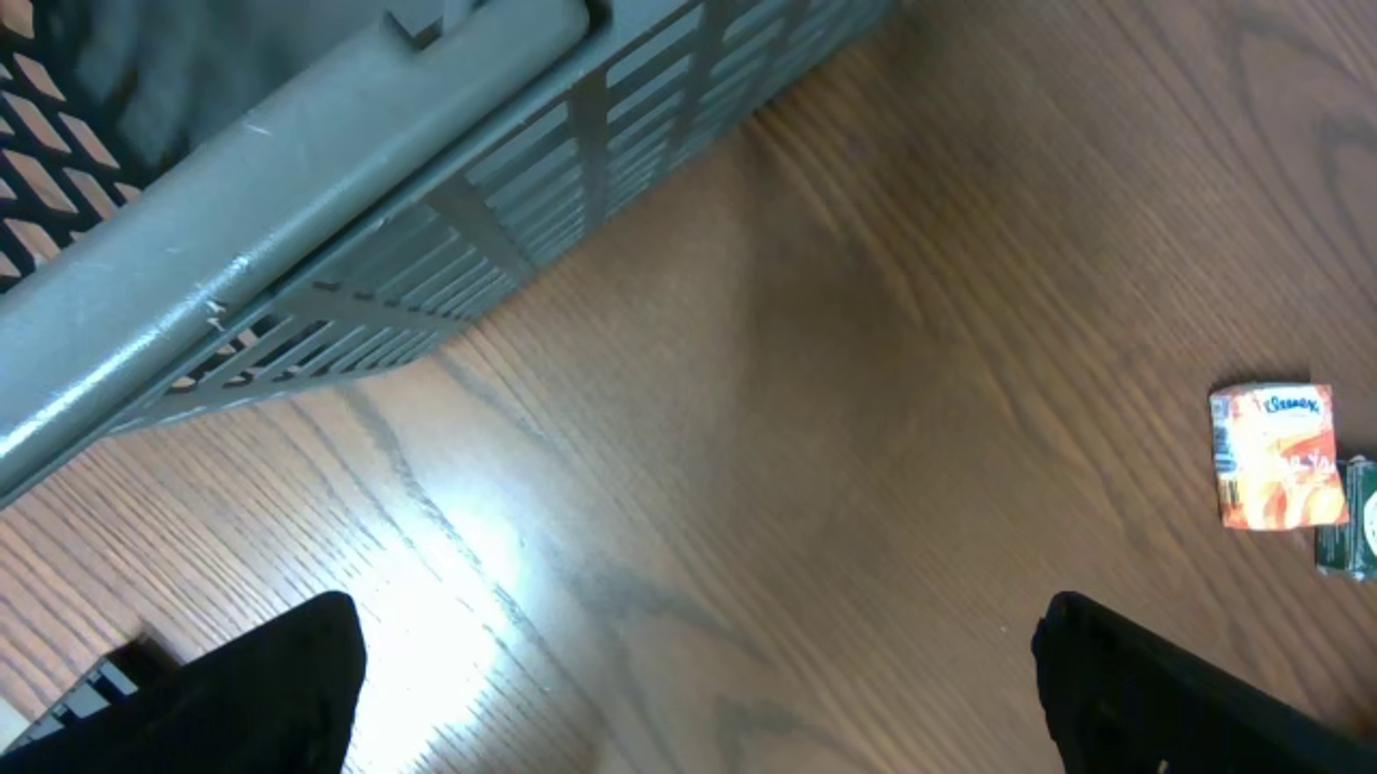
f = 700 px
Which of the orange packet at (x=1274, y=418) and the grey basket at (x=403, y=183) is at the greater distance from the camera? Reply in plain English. Checking the orange packet at (x=1274, y=418) against the grey basket at (x=403, y=183), the farther from the camera turns out to be the orange packet.
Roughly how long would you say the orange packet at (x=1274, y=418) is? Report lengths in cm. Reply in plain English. From one end to the other, the orange packet at (x=1274, y=418) is roughly 7.3 cm.
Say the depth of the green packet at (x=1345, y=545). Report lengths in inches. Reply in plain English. The estimated depth of the green packet at (x=1345, y=545) from the camera is 14.6 in.
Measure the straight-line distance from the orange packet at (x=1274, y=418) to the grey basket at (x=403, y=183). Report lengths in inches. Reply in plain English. The Euclidean distance from the orange packet at (x=1274, y=418) to the grey basket at (x=403, y=183) measures 16.6 in.
